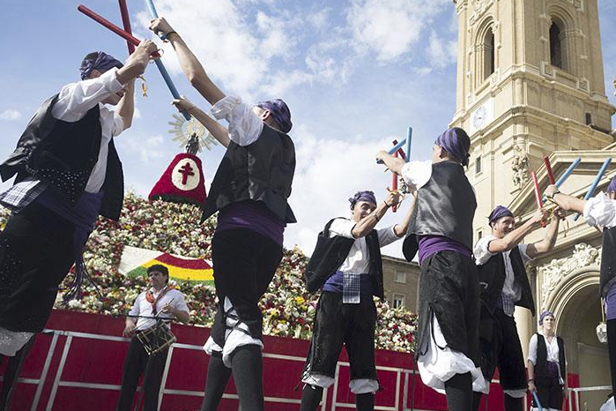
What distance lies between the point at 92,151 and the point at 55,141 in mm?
188

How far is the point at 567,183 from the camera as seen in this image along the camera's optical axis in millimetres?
17280

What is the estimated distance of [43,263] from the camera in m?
2.84

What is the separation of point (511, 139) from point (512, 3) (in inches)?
336

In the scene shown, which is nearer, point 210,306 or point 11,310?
point 11,310

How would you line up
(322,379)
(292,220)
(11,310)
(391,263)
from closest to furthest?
(11,310)
(292,220)
(322,379)
(391,263)

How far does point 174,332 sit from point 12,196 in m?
4.30

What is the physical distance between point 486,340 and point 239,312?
9.04ft

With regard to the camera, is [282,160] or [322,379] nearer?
[282,160]

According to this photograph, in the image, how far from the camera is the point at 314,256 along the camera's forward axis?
455 cm

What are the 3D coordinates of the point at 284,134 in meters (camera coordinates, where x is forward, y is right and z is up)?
(3.32, -0.15, 0.45)

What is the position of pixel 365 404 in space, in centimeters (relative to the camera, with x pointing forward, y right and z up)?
(421, 47, -164)

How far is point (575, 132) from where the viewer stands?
24.0 meters

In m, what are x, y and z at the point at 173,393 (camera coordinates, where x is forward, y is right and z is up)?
(6.59, -1.70, -2.38)

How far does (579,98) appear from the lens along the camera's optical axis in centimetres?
2562

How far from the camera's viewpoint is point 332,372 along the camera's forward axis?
13.8 ft

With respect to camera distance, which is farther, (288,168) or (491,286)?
(491,286)

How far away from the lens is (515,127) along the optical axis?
23301 millimetres

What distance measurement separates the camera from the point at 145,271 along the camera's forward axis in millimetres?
11335

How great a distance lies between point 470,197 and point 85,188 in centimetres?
236

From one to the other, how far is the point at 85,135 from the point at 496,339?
3820 millimetres

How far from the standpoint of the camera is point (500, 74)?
25715 millimetres

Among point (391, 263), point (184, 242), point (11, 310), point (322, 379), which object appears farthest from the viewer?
point (391, 263)
